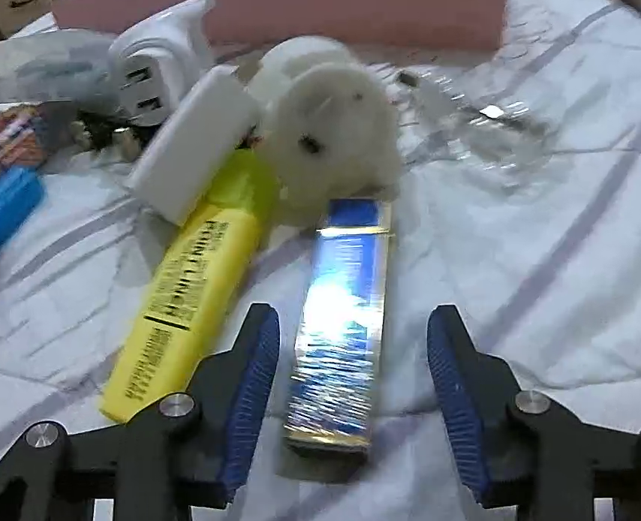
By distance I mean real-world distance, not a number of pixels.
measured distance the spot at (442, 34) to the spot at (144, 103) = 6.1 inches
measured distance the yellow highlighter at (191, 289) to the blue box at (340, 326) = 1.8 inches
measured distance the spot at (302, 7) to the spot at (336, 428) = 8.1 inches
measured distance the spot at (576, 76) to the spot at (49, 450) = 9.8 inches
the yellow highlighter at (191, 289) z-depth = 5.2 inches
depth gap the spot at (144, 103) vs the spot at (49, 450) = 3.9 inches
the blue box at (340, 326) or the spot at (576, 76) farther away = the spot at (576, 76)
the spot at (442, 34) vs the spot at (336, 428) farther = the spot at (442, 34)
